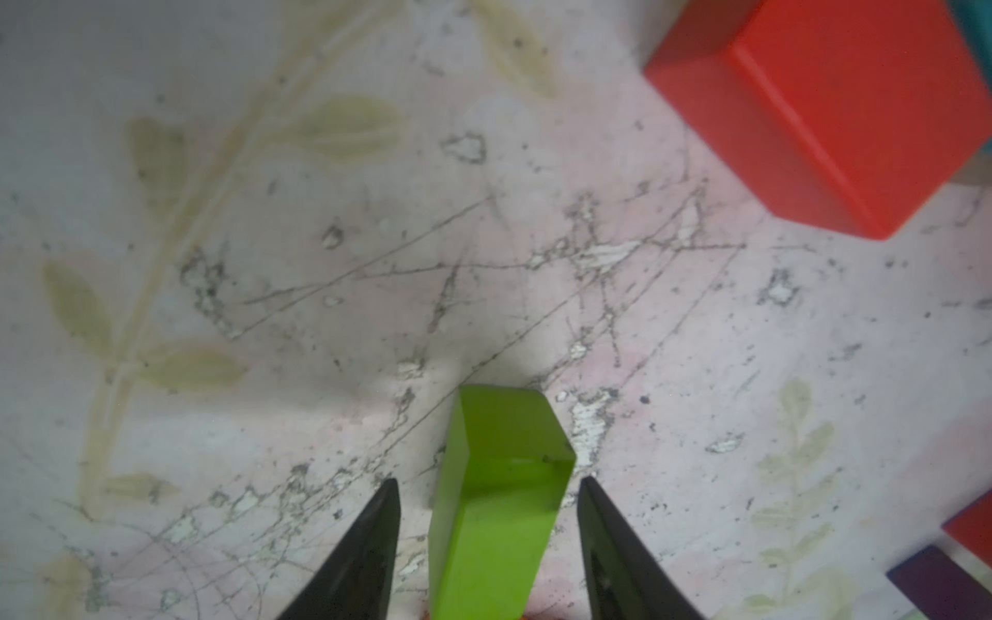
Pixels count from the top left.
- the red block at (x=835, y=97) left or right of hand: Right.
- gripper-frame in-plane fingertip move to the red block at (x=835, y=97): 6.3 centimeters right and 9.1 centimeters up.
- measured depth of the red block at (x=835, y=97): 6.4 centimeters.
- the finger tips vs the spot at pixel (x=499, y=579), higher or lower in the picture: Higher.
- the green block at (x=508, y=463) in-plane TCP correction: 0.5 centimeters right and 1.4 centimeters up.
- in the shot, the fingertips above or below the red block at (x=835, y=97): Below.
